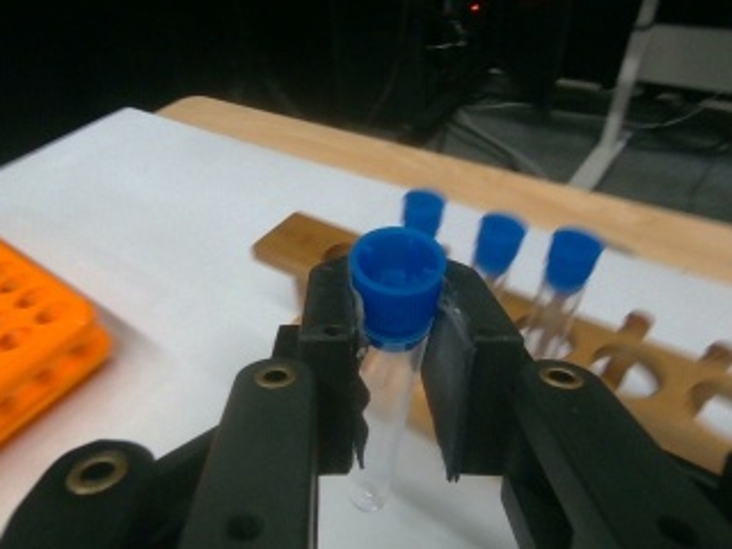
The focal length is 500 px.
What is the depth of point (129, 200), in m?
0.45
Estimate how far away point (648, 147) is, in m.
1.60
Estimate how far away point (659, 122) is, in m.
1.70
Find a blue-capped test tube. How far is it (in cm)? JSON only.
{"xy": [575, 245], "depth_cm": 16.1}
